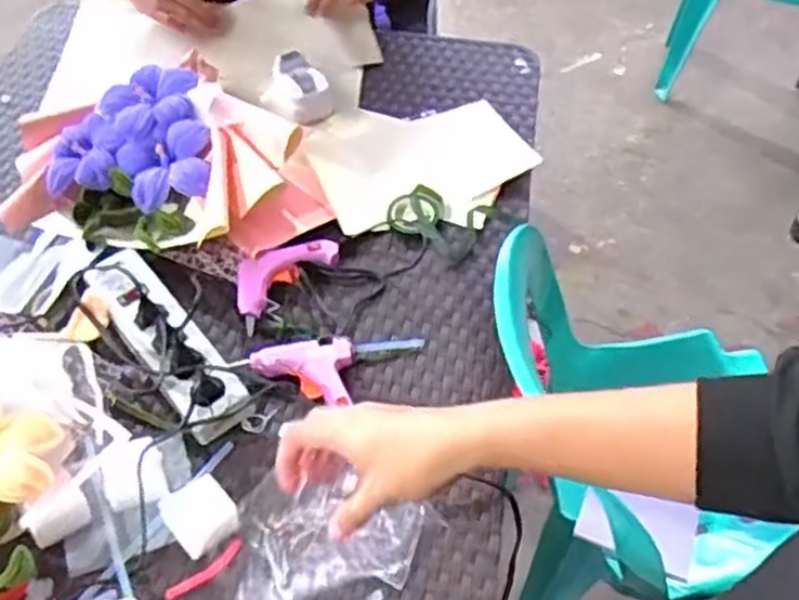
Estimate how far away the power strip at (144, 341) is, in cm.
81.4
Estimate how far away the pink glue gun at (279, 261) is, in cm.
88.5
